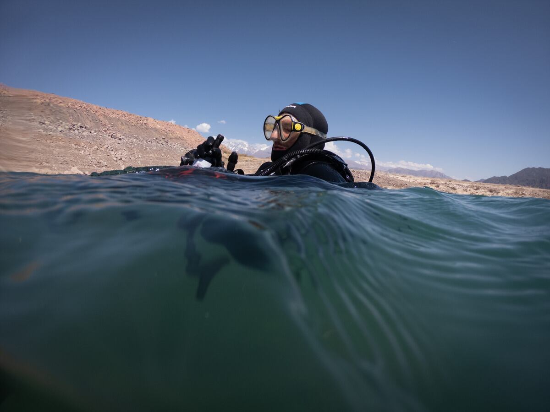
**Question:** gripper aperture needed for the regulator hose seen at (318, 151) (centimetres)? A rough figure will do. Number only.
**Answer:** 4

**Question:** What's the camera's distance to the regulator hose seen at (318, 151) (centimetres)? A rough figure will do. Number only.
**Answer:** 107

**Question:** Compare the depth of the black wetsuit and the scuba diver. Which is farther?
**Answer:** scuba diver

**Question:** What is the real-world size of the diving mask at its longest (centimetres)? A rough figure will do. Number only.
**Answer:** 27

